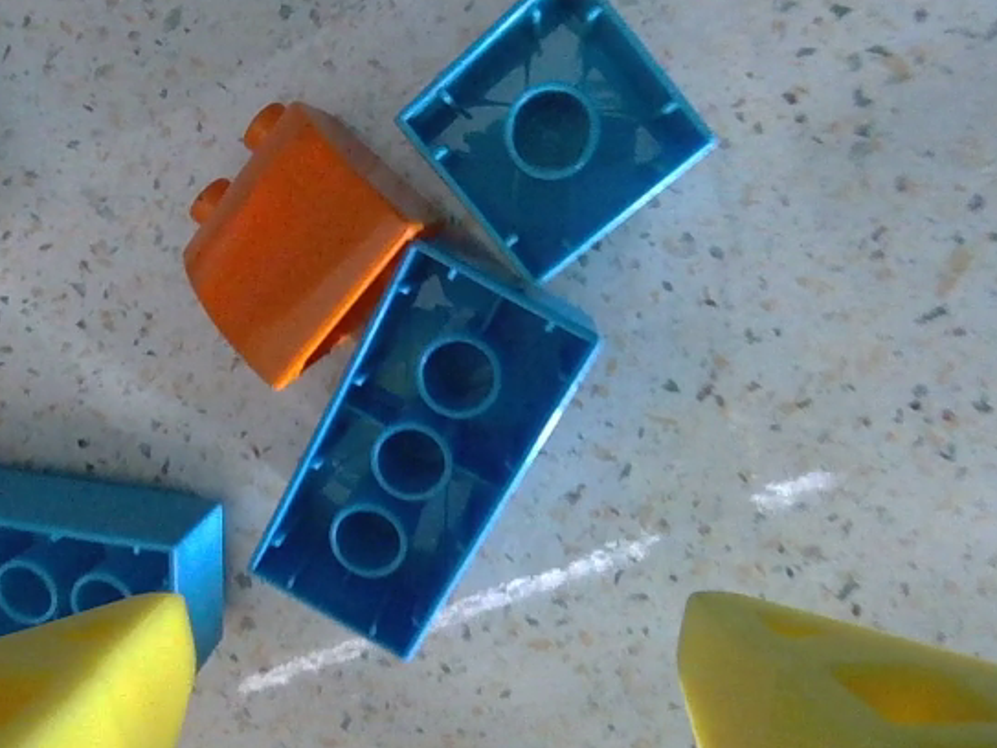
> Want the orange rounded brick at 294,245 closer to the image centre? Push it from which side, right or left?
Left.
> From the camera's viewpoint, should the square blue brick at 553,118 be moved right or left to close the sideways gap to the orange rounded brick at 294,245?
Left.
